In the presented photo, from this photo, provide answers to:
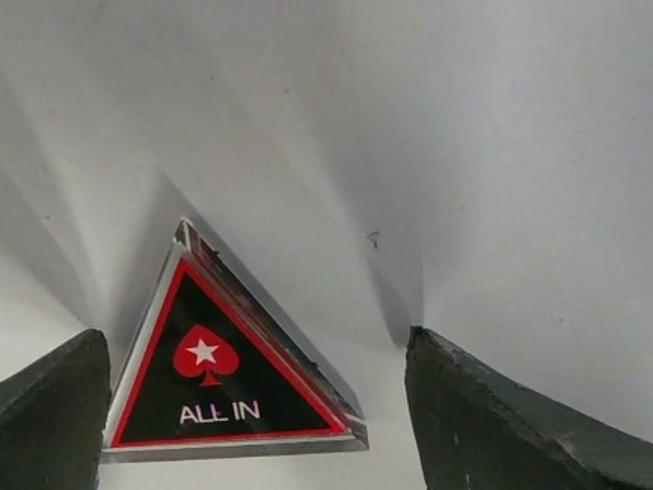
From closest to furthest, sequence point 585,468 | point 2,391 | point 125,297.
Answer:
point 585,468
point 2,391
point 125,297

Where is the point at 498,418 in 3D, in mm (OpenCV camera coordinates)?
(24, 25, 94)

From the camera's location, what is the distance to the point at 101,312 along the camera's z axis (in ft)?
0.479

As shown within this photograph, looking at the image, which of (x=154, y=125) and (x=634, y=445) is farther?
(x=154, y=125)

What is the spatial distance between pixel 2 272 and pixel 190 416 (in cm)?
5.5

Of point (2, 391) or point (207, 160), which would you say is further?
point (207, 160)

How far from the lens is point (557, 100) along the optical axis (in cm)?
12.8

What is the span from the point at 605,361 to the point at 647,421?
2.3 centimetres

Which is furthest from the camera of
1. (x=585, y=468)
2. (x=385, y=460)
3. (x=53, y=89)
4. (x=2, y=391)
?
(x=385, y=460)

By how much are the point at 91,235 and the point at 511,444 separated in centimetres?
9.5

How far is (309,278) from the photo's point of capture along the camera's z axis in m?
0.144

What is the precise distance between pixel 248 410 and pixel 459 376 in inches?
2.31

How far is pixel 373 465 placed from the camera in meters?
0.170

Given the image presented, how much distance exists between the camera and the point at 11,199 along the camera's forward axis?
0.434ft

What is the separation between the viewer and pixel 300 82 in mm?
124

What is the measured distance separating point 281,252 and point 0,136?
0.063m

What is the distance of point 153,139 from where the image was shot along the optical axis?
0.420ft

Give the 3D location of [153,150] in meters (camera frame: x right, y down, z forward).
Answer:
(-0.035, -0.019, 0.129)

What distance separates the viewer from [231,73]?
0.123 m

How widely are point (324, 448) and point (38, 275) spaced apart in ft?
0.262

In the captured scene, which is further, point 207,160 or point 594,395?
point 594,395

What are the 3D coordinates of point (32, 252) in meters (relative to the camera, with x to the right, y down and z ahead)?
(-0.066, 0.002, 0.138)

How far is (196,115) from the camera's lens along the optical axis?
0.126 m
